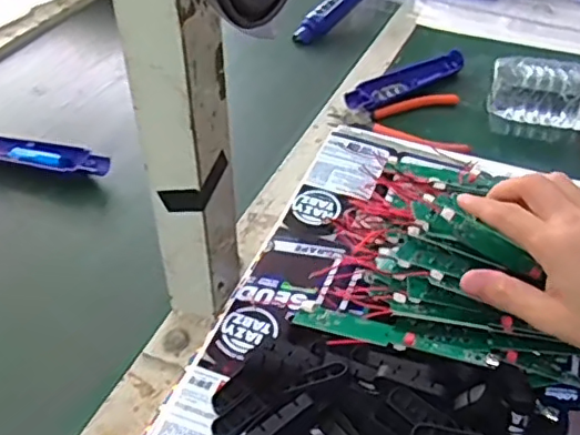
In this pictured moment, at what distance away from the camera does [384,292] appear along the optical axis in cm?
45.1

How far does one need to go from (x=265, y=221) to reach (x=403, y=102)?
234 millimetres

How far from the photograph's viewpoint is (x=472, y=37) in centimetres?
84.1

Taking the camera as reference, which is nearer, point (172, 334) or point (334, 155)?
point (172, 334)

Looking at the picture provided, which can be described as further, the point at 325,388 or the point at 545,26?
the point at 545,26

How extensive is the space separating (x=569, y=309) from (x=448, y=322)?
0.08 metres

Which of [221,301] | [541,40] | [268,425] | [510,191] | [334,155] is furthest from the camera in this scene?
[541,40]

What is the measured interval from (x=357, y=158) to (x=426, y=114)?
0.476 ft

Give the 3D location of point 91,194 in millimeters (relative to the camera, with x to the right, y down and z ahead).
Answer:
(-191, -22, 628)

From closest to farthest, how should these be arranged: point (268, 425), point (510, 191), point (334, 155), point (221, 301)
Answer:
point (268, 425)
point (510, 191)
point (221, 301)
point (334, 155)

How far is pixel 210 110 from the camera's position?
37.3cm

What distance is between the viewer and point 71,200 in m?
0.63

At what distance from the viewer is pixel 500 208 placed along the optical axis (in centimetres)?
40.8

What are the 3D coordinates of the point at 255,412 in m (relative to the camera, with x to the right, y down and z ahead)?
(-0.021, 0.125, 0.407)

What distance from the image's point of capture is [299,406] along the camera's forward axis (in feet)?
1.27

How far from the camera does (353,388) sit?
1.326 ft

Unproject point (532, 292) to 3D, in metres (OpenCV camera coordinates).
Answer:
(0.154, 0.047, 0.389)

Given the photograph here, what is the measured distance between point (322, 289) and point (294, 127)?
280 mm

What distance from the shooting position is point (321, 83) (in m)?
0.76

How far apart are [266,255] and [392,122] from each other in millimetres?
248

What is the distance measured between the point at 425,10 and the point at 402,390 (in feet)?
2.07

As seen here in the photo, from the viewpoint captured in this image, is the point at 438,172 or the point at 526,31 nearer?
the point at 438,172

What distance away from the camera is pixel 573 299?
37.2 centimetres
